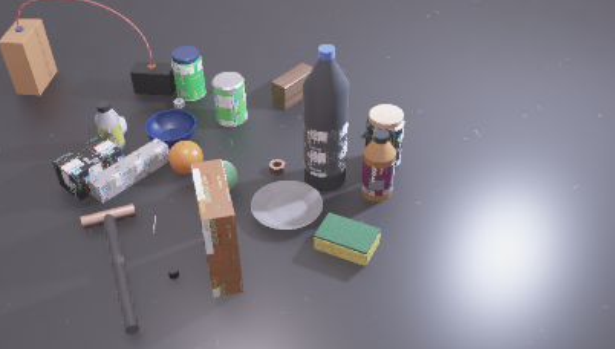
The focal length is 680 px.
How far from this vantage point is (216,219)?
1110 mm

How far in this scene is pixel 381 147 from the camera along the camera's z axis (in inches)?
53.36

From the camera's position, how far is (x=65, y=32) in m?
1.991

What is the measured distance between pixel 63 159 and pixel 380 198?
677 mm

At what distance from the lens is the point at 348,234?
130.1 cm

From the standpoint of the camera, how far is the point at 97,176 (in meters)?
1.429

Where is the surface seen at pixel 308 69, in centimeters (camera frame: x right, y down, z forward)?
(-0.2, -25.1, 169.5)

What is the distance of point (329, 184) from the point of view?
56.70 inches

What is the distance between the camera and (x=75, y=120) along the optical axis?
166.2cm

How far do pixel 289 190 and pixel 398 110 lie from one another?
0.901ft

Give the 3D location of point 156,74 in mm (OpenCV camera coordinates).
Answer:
(-375, -247, 1695)

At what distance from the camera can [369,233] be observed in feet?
4.278

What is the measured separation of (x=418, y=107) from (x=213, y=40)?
0.625 metres

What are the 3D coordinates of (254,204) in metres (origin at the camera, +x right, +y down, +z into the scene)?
(-0.110, 0.062, 1.399)

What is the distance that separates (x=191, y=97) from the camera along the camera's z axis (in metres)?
1.697
